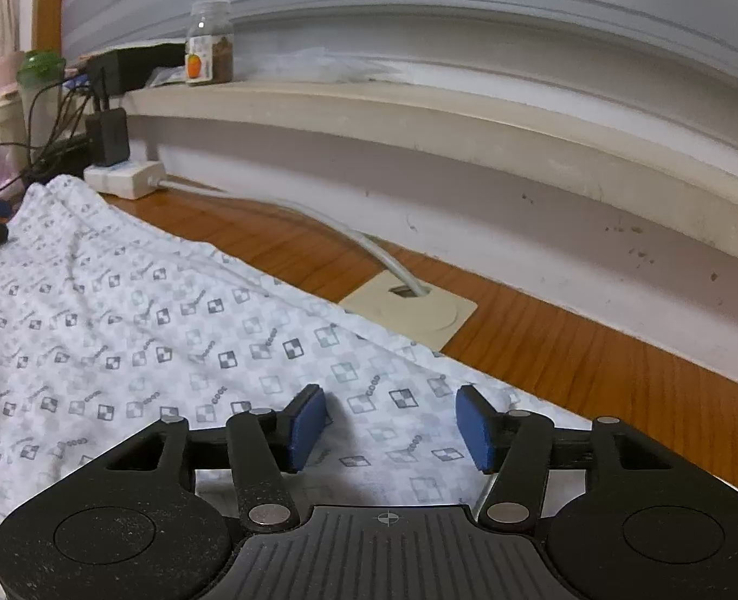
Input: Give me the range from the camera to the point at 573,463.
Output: 0.076m
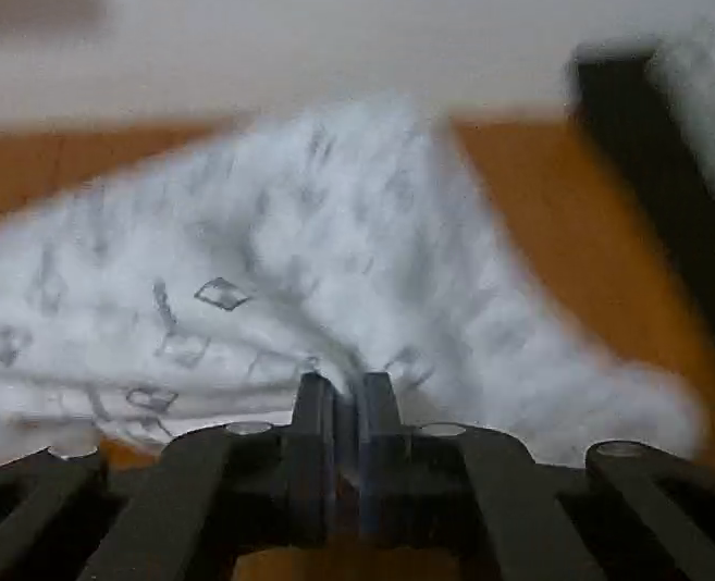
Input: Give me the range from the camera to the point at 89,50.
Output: 0.279m
